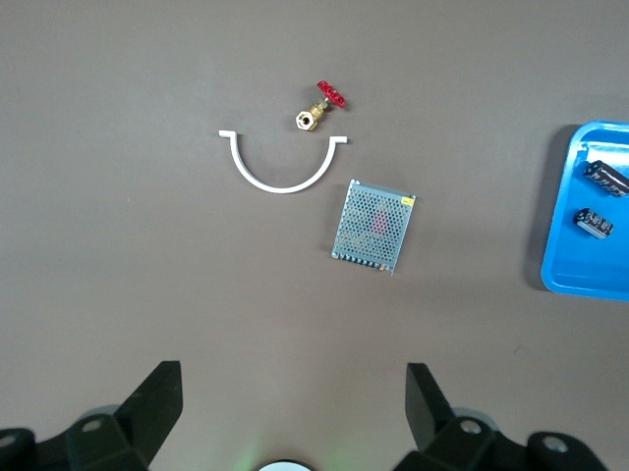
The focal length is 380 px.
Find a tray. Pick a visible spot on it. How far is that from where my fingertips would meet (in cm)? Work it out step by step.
Where the fingertips would meet: pixel (293, 383), depth ≈ 16.4 cm
Tray: pixel (590, 285), depth ≈ 60.7 cm
Forward = object depth − fingertip depth = 60.7 − 16.4 = 44.3 cm
Right of the fingertips ≈ 44.9 cm
Down from the fingertips ≈ 1.1 cm
Total distance = √(forward² + right² + down²) = √(44.3² + 44.9² + 1.1²) = 63.1 cm
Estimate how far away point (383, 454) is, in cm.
69.4
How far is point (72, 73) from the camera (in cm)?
60.5
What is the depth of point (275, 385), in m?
0.681
